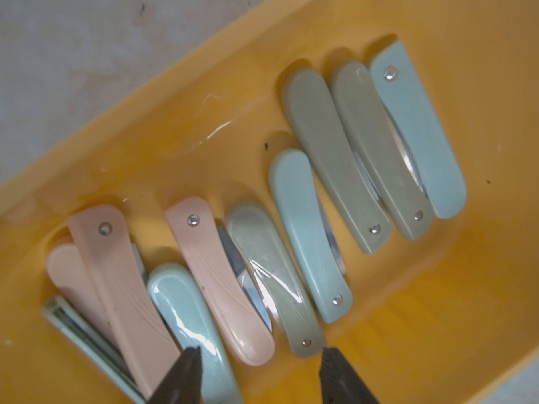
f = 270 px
Estimate depth: the pale blue knife at pixel (x=193, y=332).
approx. 0.135 m
Where does the box at pixel (x=483, y=32) sit, left or right, with respect to the gripper?
right
whats the distance to the olive knife at pixel (x=279, y=281) from the gripper fingers
approx. 0.048 m
how far is the hand from the pink knife at pixel (x=226, y=294) at the finger tips
approx. 0.044 m
Lateral offset, tool tip to the pale blue knife at pixel (x=193, y=332)?
0.029 m to the left
The box at pixel (x=483, y=32): how far in front of the fingers, along the direction the hand points?
approx. 0.057 m
On the wrist camera, does the arm need to shift up or down to be pointed dead at the box at pixel (x=483, y=32)?
up
